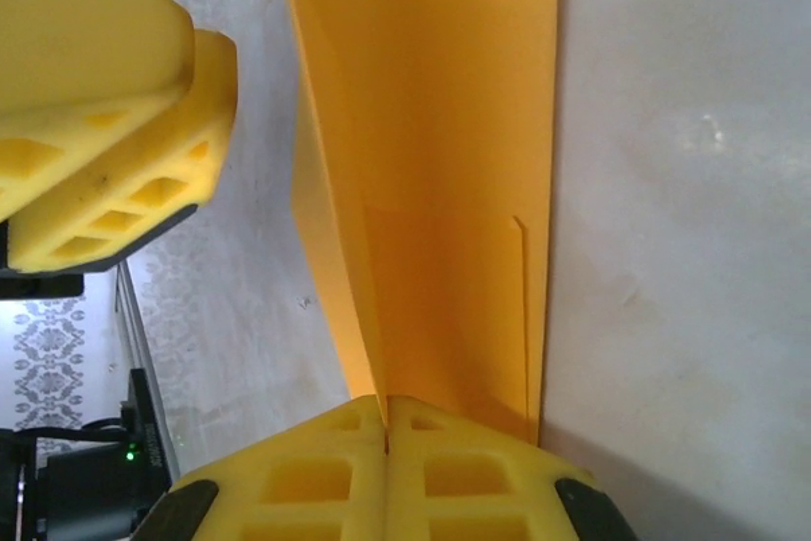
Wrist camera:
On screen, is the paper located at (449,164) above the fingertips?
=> Yes.
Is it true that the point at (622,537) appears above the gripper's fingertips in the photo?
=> No.
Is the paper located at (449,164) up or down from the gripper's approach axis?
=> It's up in the gripper's frame.
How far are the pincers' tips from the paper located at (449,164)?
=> I estimate 4.8 cm.
